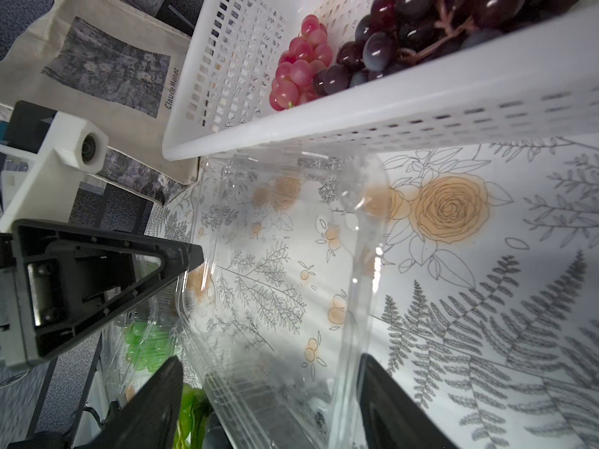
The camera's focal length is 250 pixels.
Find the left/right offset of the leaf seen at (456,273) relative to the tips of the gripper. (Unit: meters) right: 0.105 meters
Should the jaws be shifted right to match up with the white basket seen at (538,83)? yep
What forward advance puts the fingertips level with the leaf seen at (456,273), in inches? 2.1 inches
